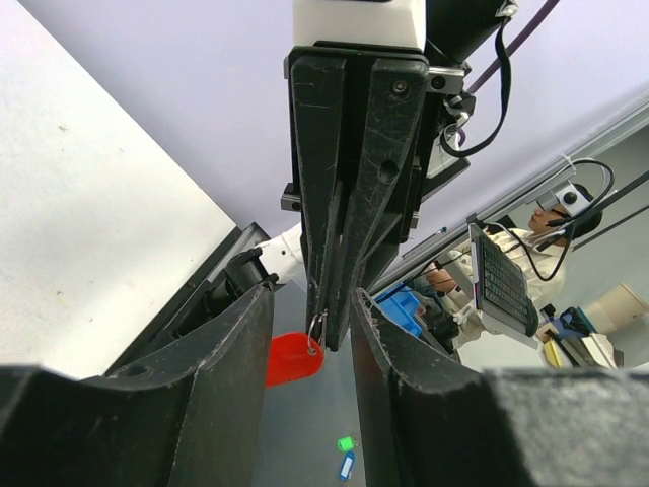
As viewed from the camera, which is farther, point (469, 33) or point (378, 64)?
point (469, 33)

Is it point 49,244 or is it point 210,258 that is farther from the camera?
point 210,258

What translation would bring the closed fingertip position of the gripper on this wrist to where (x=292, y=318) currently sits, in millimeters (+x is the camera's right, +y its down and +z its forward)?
(-58, 130, 694)

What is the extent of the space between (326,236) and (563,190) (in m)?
0.741

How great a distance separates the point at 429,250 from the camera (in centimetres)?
85.6

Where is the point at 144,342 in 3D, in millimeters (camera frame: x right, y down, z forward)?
(-242, 129, 540)

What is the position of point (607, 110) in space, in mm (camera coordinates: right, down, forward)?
(511, -247, 705)

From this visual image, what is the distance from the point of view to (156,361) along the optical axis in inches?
3.16

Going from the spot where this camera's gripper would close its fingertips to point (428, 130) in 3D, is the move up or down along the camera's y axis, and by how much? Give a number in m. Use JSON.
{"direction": "up", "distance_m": 0.076}

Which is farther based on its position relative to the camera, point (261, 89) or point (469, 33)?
point (261, 89)

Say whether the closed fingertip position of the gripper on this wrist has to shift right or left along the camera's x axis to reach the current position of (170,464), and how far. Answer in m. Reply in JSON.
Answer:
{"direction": "left", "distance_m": 0.019}

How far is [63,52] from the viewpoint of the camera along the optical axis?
76.2cm

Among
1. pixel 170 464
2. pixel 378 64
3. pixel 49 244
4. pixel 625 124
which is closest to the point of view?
pixel 170 464

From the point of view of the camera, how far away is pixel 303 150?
0.573 feet

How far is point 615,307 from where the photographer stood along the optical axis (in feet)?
8.528

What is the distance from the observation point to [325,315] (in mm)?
171

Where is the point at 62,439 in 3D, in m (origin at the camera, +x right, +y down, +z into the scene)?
(-0.026, 0.019, 0.039)

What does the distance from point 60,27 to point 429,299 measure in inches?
57.96

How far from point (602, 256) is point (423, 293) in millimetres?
2238

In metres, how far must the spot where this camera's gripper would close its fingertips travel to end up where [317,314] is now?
0.024

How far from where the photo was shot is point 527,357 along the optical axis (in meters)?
2.595

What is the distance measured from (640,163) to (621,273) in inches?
35.43

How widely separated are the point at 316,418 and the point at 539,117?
68.8cm

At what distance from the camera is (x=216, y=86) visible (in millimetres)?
809

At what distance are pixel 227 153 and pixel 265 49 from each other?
22.6 cm

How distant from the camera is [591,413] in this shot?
0.032 meters

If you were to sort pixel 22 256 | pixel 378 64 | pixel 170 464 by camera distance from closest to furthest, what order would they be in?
1. pixel 170 464
2. pixel 378 64
3. pixel 22 256
